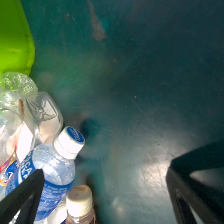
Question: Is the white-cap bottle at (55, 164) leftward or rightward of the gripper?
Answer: Pretty sure it's left.

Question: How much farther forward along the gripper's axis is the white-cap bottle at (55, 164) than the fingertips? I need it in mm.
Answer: Something like 31 millimeters.

